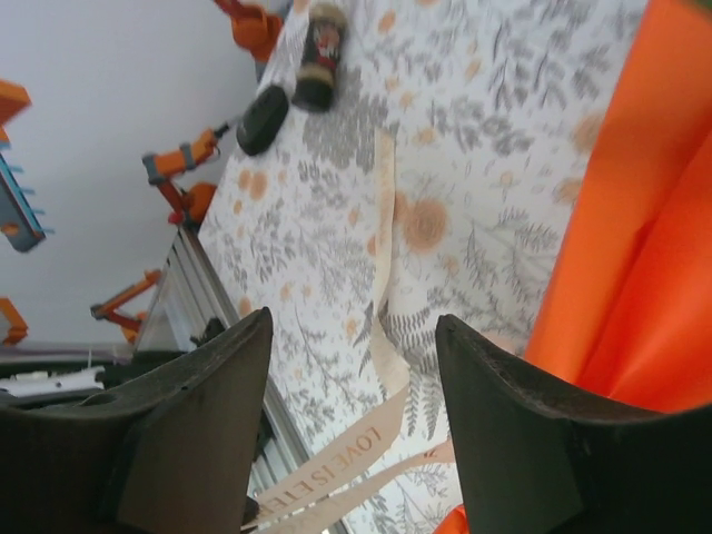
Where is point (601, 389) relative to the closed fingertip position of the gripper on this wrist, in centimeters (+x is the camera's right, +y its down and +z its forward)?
(11.9, 4.1, 6.1)

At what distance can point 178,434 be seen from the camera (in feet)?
0.23

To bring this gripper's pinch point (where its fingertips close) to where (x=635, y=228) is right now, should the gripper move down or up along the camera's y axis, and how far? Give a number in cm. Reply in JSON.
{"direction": "up", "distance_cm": 3.6}

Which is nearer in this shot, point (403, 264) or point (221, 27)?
point (403, 264)

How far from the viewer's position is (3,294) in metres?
0.65

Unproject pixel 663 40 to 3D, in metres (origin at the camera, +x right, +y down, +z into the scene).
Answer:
(0.132, -0.097, 0.187)

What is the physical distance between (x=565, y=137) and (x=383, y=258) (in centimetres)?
17.7

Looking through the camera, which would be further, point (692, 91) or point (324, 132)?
point (324, 132)

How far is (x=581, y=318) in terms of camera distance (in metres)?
0.21

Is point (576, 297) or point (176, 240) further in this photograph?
point (176, 240)

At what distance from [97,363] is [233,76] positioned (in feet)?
1.73

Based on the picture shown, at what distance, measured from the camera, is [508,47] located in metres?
0.33

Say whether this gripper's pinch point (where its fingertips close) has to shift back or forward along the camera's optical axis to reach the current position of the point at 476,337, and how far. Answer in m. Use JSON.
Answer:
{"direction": "back", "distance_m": 0.033}

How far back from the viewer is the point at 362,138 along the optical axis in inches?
17.15

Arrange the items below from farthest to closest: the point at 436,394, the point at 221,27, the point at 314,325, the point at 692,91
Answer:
the point at 221,27, the point at 314,325, the point at 436,394, the point at 692,91

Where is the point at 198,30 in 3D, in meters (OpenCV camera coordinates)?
(-0.214, -0.314, 0.581)

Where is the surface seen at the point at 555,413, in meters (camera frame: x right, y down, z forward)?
(0.029, 0.022, 0.065)

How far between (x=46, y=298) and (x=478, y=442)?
31.24 inches

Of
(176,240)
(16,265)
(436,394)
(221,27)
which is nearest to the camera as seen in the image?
(436,394)

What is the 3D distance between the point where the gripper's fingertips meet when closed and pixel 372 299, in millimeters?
254

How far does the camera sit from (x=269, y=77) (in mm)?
578

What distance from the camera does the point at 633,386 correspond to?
0.20m

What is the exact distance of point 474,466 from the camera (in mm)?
100

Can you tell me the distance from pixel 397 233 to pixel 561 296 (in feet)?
0.61

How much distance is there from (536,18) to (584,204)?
0.590ft

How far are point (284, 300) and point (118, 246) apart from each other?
37.5cm

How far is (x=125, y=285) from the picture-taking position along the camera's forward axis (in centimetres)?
75.7
